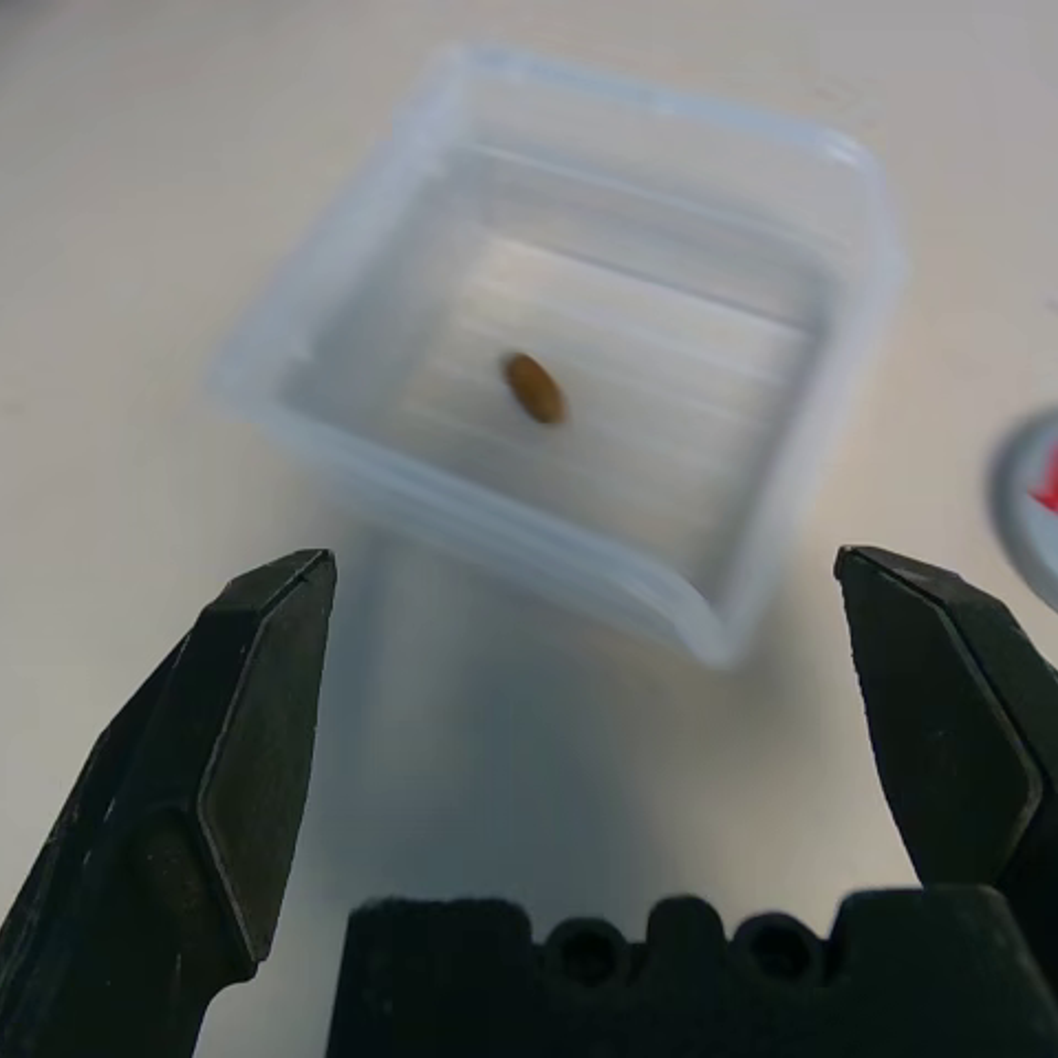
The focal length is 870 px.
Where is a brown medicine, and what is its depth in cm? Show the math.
Position in the image: (536, 391)
Edge pixels: (511, 354), (556, 422)
Size in the image = sqrt((556 - 511)^2 + (422 - 354)^2) = 82 px
True size: about 1.5 cm
Distance = focal length * true size / size in the image = 870 * 1.5 / 82 = 15.9 cm
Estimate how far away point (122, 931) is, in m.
0.071
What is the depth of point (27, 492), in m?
0.174
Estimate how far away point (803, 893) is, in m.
0.121
